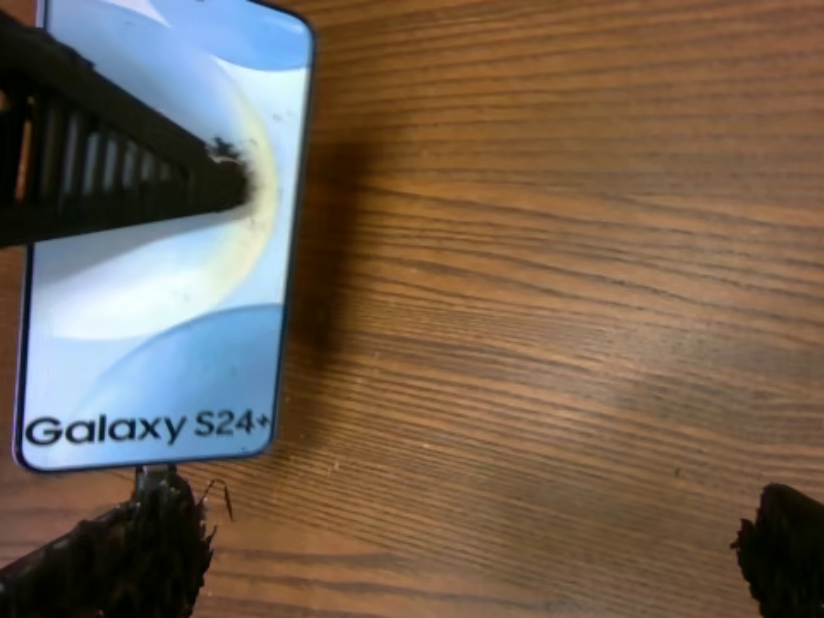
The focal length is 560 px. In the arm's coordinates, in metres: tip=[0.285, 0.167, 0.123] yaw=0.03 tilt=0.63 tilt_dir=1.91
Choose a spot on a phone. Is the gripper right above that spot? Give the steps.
Phone: pixel (155, 299)
Going straight down, the gripper lands at: (561, 447)
Gap right in the picture ≈ -0.121 m
Gap up in the picture ≈ 0.050 m
Picture right, in the arm's axes = (cos(yaw), sin(yaw)) = (cos(0.03), sin(0.03)) = (1.000, 0.030)
Picture up, in the arm's axes = (-sin(yaw), cos(yaw)) = (-0.030, 1.000)
Move = gap right * picture right + gap up * picture up = -0.121 * (1.000, 0.030) + 0.050 * (-0.030, 1.000) = (-0.122, 0.046) m
New position = tip + move = (0.285, 0.167) + (-0.122, 0.046) = (0.163, 0.213) m
Length of the move = sqrt((-0.122)^2 + 0.046^2) = 0.130 m
Lined up (within 0.02 m)? 0.130 >= 0.02, so no
